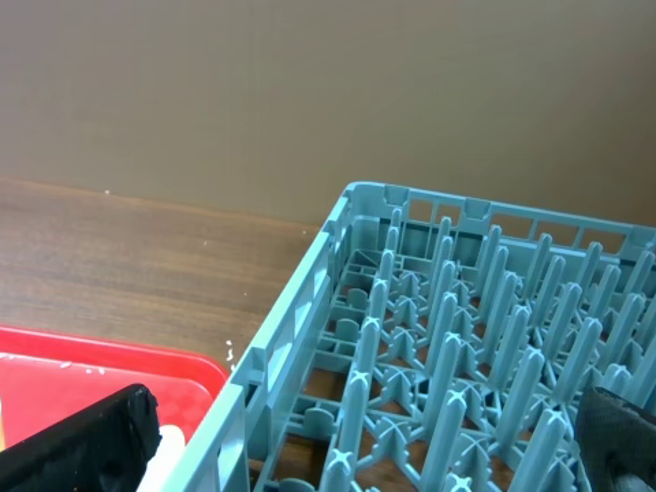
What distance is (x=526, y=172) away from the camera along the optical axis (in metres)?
0.548

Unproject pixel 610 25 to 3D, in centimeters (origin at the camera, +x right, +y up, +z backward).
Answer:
(31.4, 24.6, -46.3)

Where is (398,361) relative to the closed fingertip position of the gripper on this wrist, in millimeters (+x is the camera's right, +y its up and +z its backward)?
(53, -65, -284)

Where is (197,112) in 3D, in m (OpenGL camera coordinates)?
(-0.171, 0.177, -0.602)

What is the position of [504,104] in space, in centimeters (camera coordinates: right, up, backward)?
(21.6, 17.2, -52.1)

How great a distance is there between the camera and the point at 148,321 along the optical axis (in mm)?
417

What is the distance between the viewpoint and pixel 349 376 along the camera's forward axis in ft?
1.169

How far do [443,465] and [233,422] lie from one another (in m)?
0.123

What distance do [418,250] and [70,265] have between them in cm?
37.7

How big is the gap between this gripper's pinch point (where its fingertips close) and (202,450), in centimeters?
11.7

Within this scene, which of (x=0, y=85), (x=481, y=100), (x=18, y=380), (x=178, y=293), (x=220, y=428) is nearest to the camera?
(x=220, y=428)

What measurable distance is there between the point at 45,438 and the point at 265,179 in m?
0.567

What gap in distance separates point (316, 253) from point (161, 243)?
28.2 cm

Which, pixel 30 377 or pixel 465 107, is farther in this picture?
pixel 465 107

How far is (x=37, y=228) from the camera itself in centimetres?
56.4

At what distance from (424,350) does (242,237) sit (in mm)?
294

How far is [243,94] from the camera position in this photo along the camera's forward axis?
0.580 meters

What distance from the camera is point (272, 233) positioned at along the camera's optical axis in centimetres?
60.8

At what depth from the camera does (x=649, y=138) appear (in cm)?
50.2

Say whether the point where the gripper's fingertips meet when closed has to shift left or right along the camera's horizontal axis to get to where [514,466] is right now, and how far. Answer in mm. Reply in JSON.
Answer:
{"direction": "right", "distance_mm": 121}

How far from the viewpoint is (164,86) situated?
1.954 ft

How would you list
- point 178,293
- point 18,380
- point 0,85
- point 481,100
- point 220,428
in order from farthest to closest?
1. point 0,85
2. point 481,100
3. point 178,293
4. point 18,380
5. point 220,428

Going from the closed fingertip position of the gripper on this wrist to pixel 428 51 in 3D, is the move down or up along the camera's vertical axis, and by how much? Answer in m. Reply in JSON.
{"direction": "up", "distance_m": 0.265}

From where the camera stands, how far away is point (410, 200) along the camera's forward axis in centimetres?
49.7

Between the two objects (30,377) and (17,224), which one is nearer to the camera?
(30,377)

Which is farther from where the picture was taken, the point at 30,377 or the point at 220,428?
the point at 30,377

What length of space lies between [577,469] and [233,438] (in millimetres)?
232
